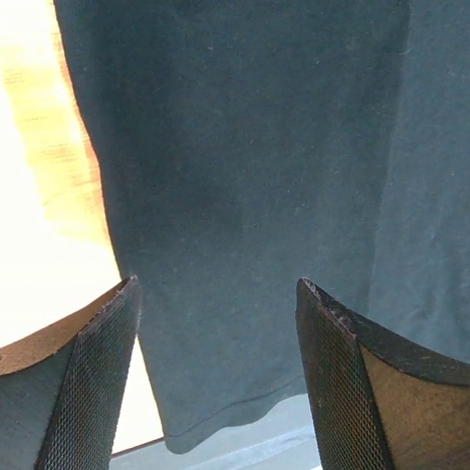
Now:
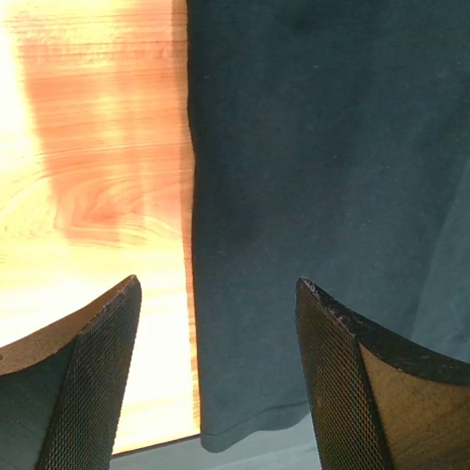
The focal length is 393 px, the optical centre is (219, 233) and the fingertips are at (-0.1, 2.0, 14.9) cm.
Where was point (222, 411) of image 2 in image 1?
[181, 412]
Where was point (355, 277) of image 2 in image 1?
[298, 264]
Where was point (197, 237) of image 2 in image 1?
[114, 236]
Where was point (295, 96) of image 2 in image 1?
[194, 82]
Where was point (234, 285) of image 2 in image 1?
[166, 283]
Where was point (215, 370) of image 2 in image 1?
[164, 370]
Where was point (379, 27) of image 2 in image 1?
[272, 2]
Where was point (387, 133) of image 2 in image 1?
[304, 112]
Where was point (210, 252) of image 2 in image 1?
[132, 251]
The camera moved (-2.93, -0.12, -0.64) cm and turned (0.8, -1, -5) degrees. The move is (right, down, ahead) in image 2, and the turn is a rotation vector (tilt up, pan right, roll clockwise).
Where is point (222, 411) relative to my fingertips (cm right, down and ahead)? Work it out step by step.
Match in image 1: (181, 412)
Lens distortion: small
Corrected for the turn = (181, 412) rotated by (-0.8, 1, 5) degrees = (172, 415)
Shift in x = 172 - 222 = -50 px
Pixels from centre = 172 - 219 = -47 px
Depth = (focal length * move right - pixels from centre * move ahead) / shift = (393 * (-2.93) - (-47) * (-0.64)) / (-50) = (-1151.49 - 30.08) / (-50) = -1181.57 / (-50) = 23.6 cm
Right of the camera = (x - centre x) * depth / focal length = (222 - 219) * 23.6 / 393 = 0.2 cm
Down from the camera = (y - centre y) * depth / focal length = (411 - 233) * 23.6 / 393 = 10.7 cm
From the fingertips = (right, down, depth) - fingertips = (0.2, 10.7, 23.6) - (-0.1, 2.0, 14.9) = (0.3, 8.7, 8.7) cm
Between the fingers? no
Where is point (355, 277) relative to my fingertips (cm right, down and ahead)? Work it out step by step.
Match in image 1: (298, 264)
Lens distortion: small
Corrected for the turn = (298, 264) rotated by (-0.8, 1, 5) degrees = (302, 277)
Shift in x = 302 - 355 = -53 px
Pixels from centre = 302 - 219 = 83 px
Depth = (focal length * move right - pixels from centre * move ahead) / shift = (393 * (-2.93) - 83 * (-0.64)) / (-53) = (-1151.49 - (-53.12)) / (-53) = -1098.37 / (-53) = 20.7 cm
Right of the camera = (x - centre x) * depth / focal length = (355 - 219) * 20.7 / 393 = 7.2 cm
Down from the camera = (y - centre y) * depth / focal length = (277 - 233) * 20.7 / 393 = 2.3 cm
From the fingertips = (right, down, depth) - fingertips = (7.2, 2.3, 20.7) - (-0.1, 2.0, 14.9) = (7.3, 0.3, 5.8) cm
Between the fingers? no
